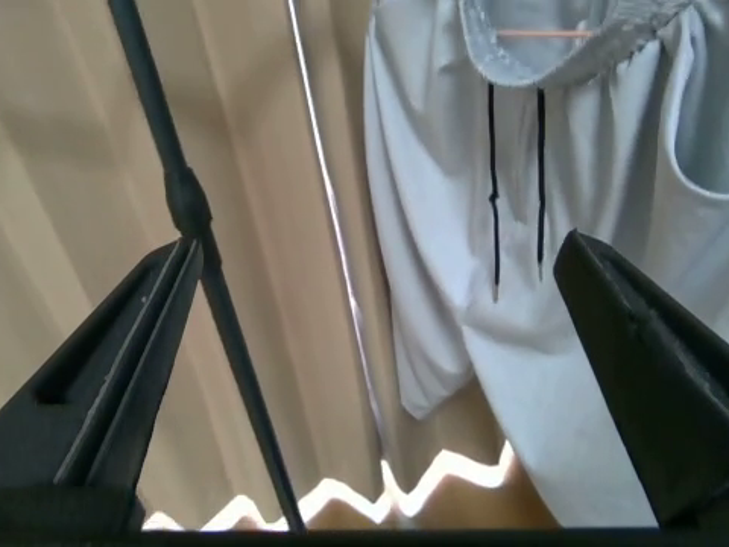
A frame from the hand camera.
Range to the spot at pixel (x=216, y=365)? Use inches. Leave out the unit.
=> 28.6
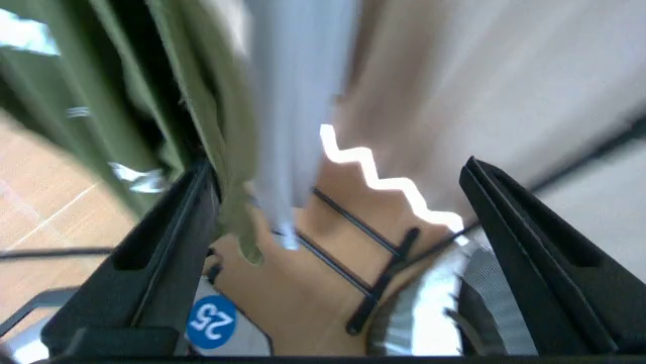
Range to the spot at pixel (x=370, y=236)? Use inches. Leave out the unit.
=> 42.6
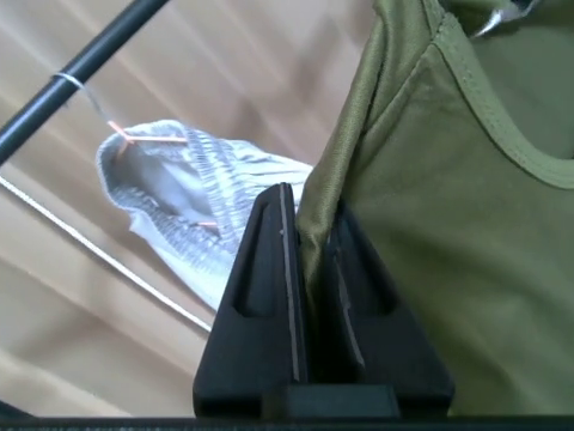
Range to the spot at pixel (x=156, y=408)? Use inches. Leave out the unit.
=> 31.3
